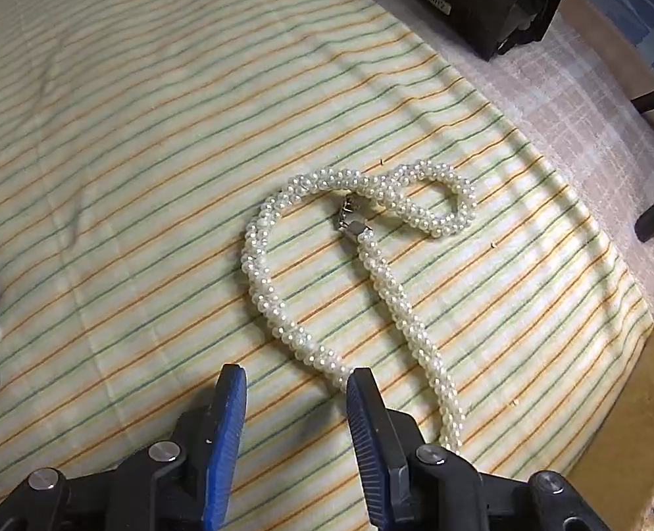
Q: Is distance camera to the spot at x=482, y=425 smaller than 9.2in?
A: yes
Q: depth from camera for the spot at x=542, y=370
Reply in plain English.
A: I'd estimate 5.5in.
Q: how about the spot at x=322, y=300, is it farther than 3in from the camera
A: yes
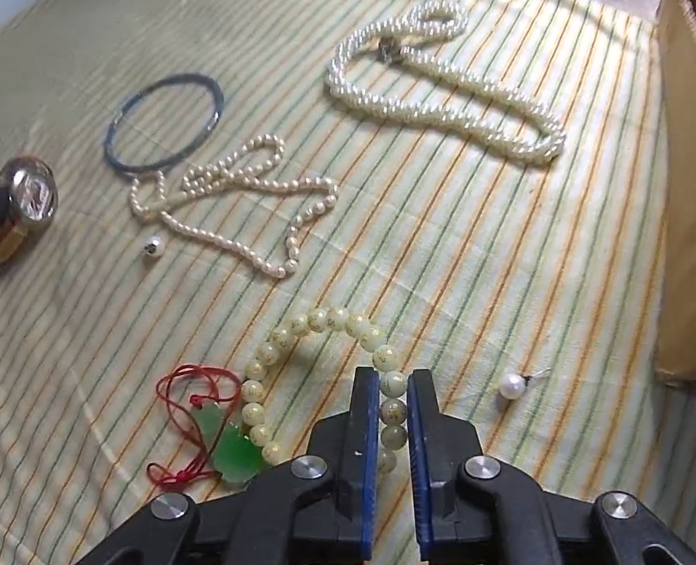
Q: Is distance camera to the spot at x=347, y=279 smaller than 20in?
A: yes
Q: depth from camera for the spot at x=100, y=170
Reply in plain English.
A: I'd estimate 8.2in.
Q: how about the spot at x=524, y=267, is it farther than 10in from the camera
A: no
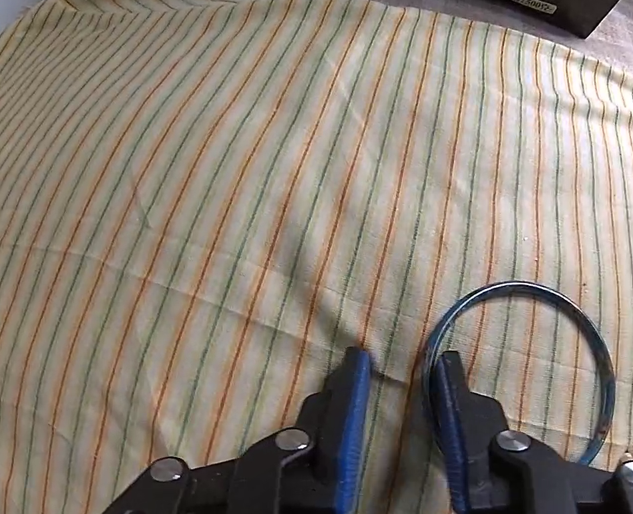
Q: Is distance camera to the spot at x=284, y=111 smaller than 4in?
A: no
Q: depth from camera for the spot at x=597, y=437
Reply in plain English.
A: I'd estimate 4.1in.
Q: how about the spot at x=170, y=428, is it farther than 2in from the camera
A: yes
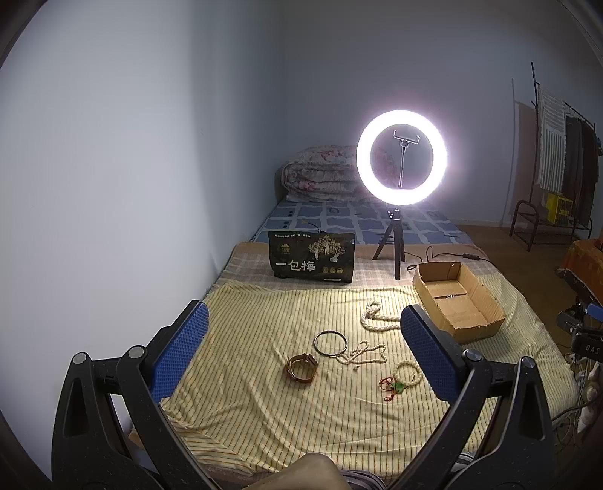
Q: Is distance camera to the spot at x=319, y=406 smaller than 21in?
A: yes
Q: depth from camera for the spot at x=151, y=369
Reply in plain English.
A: I'd estimate 2.2in.
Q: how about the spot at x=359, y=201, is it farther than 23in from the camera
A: yes
